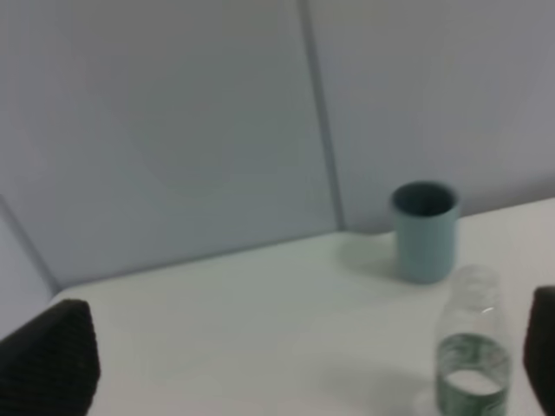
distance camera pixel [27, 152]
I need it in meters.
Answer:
Approximately 0.613 m.
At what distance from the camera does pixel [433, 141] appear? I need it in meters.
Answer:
It's 0.648 m away.
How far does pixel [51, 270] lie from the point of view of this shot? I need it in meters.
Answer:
Looks like 0.711 m.
